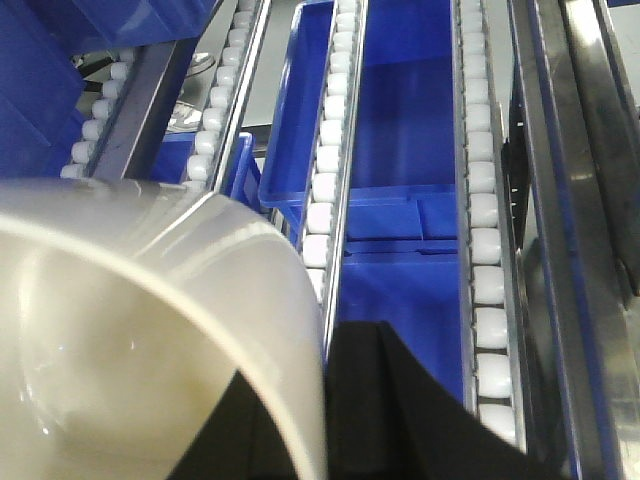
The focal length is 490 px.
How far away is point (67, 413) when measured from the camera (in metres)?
0.144

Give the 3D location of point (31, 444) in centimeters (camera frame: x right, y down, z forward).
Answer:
(-8.0, 6.0, 13.6)

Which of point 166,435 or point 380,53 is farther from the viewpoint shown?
point 380,53

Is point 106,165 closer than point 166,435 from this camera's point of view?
No

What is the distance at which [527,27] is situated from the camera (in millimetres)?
519

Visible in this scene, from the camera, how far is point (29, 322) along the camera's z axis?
139 millimetres

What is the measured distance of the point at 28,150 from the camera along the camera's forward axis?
0.567m

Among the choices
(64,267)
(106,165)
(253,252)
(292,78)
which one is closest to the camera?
(253,252)

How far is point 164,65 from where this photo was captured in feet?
2.043

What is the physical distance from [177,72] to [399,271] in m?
0.460

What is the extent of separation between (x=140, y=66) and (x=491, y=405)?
56.0 centimetres

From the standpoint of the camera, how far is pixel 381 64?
1002 mm

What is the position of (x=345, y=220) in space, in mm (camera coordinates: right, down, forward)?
(23, -4, 470)

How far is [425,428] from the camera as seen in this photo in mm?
69

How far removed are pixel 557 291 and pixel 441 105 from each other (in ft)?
2.033

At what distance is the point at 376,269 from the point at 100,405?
69.8cm

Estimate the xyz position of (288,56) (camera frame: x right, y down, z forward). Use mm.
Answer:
(-60, -309, 906)

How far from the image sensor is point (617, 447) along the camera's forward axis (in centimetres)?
28.4

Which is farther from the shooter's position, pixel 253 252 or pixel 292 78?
pixel 292 78

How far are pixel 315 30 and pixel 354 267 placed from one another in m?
0.463

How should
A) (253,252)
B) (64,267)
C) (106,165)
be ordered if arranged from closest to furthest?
(253,252) < (64,267) < (106,165)

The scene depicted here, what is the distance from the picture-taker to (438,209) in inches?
28.92

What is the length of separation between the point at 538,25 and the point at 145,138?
1.432 ft
